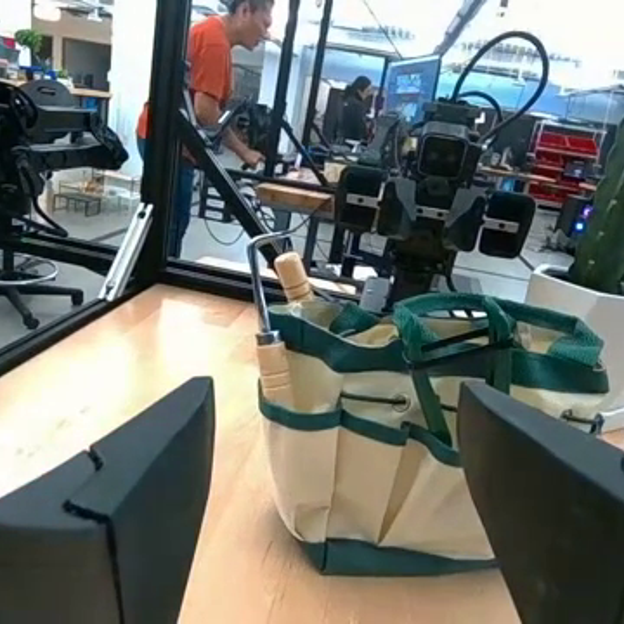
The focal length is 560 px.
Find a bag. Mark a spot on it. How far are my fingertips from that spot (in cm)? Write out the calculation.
Where the fingertips would meet: at (342, 405), depth: about 10.9 cm
Bag: at (373, 503), depth: about 31.7 cm
Forward = object depth - fingertip depth = 31.7 - 10.9 = 20.8 cm
Right of the fingertips: about 3.8 cm
Down from the fingertips: about 9.1 cm
Straight-line distance = sqrt(forward^2 + right^2 + down^2) = sqrt(20.8^2 + 3.8^2 + 9.1^2) = 23.0 cm
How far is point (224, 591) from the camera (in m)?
0.306
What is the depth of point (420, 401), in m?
0.297
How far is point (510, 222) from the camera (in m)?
0.555
